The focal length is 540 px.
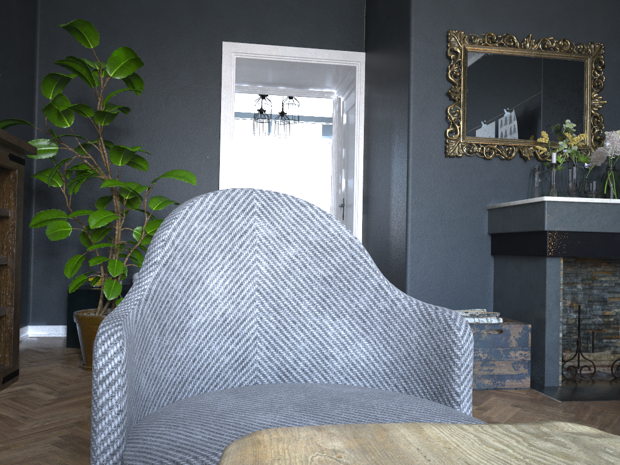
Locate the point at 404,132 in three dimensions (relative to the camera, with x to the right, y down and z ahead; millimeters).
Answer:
(583, -670, 3305)

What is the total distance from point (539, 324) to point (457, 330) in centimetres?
208

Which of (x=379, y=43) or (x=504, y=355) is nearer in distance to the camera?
(x=504, y=355)

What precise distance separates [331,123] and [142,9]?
5121mm

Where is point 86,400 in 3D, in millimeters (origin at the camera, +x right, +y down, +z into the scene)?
(-976, 697, 2348)

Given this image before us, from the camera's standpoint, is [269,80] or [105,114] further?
[269,80]

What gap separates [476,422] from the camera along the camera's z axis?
2.88 feet

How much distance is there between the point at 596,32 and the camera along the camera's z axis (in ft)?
11.2

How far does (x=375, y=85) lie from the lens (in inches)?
157

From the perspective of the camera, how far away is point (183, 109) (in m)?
4.14

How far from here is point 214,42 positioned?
13.7 feet

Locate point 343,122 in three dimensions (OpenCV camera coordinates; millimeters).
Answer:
(326, -1148, 5201)

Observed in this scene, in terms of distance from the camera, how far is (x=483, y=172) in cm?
330

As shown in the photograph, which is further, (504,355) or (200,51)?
(200,51)

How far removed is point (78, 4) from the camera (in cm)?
404

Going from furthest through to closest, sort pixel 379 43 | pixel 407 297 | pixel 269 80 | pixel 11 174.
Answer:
pixel 269 80 → pixel 379 43 → pixel 11 174 → pixel 407 297

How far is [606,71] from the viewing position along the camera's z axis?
343 cm

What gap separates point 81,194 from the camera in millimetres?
4024

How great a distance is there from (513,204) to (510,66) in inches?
36.8

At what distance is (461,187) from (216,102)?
2.03 metres

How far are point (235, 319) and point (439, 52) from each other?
107 inches

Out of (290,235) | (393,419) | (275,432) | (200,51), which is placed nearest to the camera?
(275,432)

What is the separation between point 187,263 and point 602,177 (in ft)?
10.0
